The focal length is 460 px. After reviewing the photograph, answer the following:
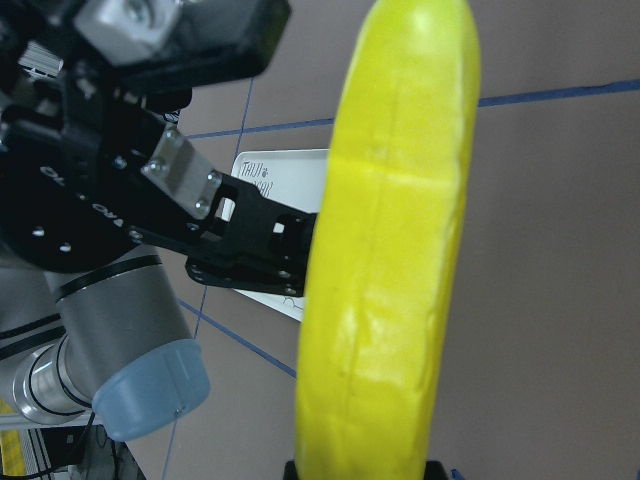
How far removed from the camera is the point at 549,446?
409 mm

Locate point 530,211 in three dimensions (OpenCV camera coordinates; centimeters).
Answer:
(20.9, -2.7, 46.1)

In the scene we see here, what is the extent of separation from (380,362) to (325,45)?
771 millimetres

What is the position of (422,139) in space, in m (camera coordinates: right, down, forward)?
(0.026, -0.026, 0.121)

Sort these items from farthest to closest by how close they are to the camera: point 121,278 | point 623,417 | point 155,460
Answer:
point 155,460
point 623,417
point 121,278

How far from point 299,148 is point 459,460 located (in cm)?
53.7

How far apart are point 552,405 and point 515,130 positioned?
10.82 inches

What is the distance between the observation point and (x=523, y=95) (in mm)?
489

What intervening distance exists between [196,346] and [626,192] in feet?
1.26

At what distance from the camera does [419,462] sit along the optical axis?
12.4 cm

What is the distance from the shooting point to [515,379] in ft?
1.45

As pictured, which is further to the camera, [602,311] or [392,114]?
[602,311]

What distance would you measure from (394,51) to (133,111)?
124mm

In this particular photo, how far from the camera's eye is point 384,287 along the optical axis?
0.12 metres

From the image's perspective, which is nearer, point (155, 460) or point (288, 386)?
point (288, 386)

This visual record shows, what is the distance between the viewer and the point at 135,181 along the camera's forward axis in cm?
21.9

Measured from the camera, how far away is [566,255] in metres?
0.43

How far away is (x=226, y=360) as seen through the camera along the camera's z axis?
0.87 meters

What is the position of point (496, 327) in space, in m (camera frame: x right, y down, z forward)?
(0.177, 0.090, 0.467)

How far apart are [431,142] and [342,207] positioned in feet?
0.09

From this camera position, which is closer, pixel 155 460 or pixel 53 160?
pixel 53 160

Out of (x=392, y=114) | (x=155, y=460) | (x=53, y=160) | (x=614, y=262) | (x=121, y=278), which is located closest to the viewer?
(x=392, y=114)

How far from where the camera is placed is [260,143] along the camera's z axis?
91.4 centimetres
